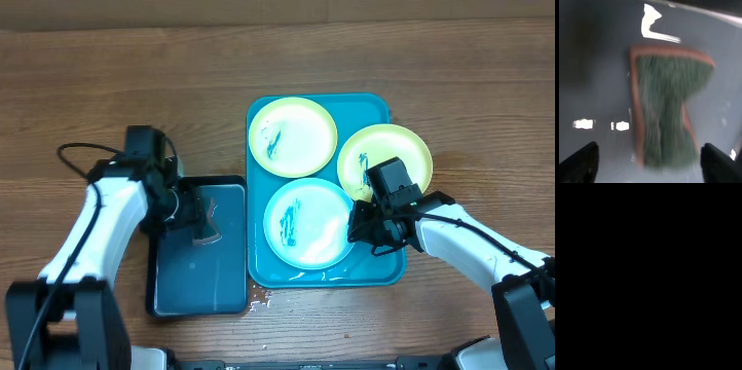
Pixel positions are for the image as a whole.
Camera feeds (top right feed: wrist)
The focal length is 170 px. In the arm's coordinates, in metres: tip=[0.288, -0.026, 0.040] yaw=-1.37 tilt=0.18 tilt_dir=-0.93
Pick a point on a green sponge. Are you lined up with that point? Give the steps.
Green sponge: pixel (667, 112)
Where the gripper would land: (641, 117)
Offset right in the image ~ 0.020 m
Offset up in the image ~ 0.004 m
Image right, in the arm's axes = (cos(yaw), sin(yaw)) = (cos(-1.37), sin(-1.37)) = (0.199, -0.980)
Image up, in the arm's axes = (-sin(yaw), cos(yaw)) = (0.980, 0.199)
Move = offset right * image right + offset up * image up = 0.020 * (0.199, -0.980) + 0.004 * (0.980, 0.199) = (0.008, -0.019) m
Goal = tip + move = (0.288, -0.026) + (0.008, -0.019) = (0.296, -0.045) m
Length of the move = sqrt(0.008**2 + (-0.019)**2) = 0.021 m
Lined up (within 0.02 m)? 0.021 >= 0.02, so no
